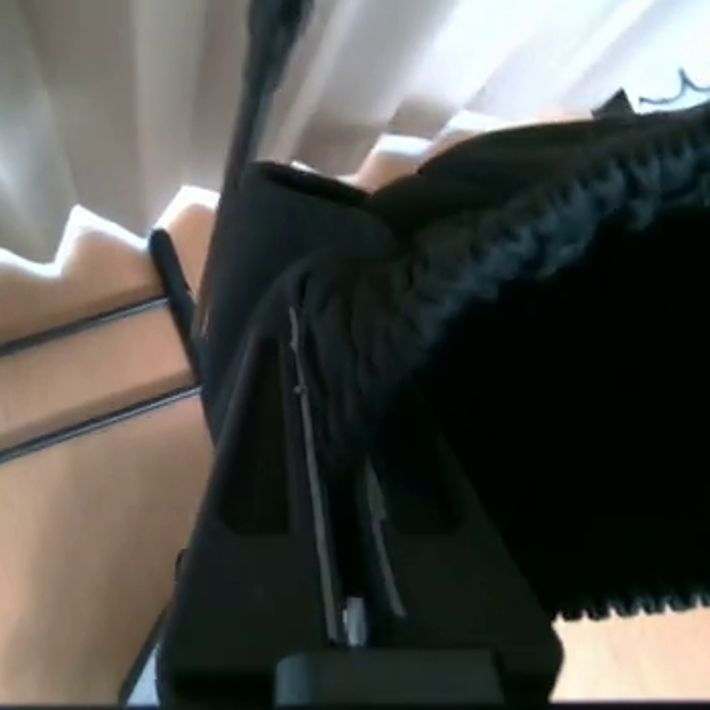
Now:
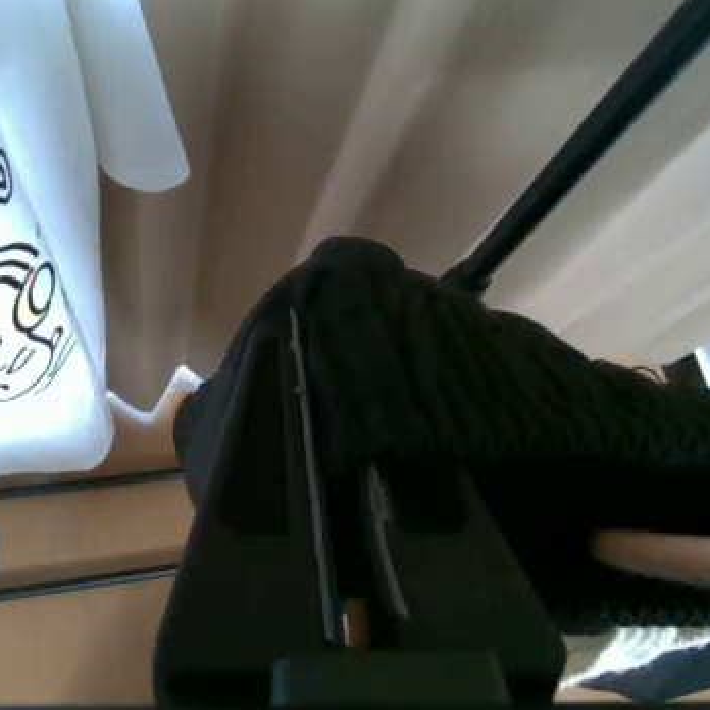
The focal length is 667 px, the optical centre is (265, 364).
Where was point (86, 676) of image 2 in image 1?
[49, 542]
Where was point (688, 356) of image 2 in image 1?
[618, 93]
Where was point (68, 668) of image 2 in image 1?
[28, 532]
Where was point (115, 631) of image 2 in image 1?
[67, 489]
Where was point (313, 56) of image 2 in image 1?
out of view
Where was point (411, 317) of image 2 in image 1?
on the gripper
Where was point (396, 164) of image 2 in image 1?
out of view
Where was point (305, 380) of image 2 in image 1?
on the gripper
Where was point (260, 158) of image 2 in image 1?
out of view
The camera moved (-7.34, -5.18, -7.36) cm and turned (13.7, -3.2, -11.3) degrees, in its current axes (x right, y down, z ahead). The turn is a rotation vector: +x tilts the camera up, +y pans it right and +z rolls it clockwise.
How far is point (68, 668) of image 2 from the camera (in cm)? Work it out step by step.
Match in image 1: (28, 532)
Lens distortion: small
With the camera's turn undone = (28, 532) rotated by (-13.7, 3.2, 11.3) degrees = (5, 658)
Disparity in x = 5 - 68 = -63 px
Pixels from centre = 5 - 265 = -260 px
Depth = (focal length · move right - pixels from centre · move ahead) / disparity = (667 · (-7.34) - (-260) · (-7.36)) / (-63) = (-4895.78 - 1913.6) / (-63) = -6809.38 / (-63) = 108.1 cm
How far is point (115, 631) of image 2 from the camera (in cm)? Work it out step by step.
Match in image 1: (67, 489)
Lens distortion: small
With the camera's turn undone = (67, 489) rotated by (-13.7, 3.2, 11.3) degrees = (57, 619)
Disparity in x = 57 - 115 = -58 px
Pixels from centre = 57 - 265 = -208 px
Depth = (focal length · move right - pixels from centre · move ahead) / disparity = (667 · (-7.34) - (-208) · (-7.36)) / (-58) = (-4895.78 - 1530.88) / (-58) = -6426.66 / (-58) = 110.8 cm
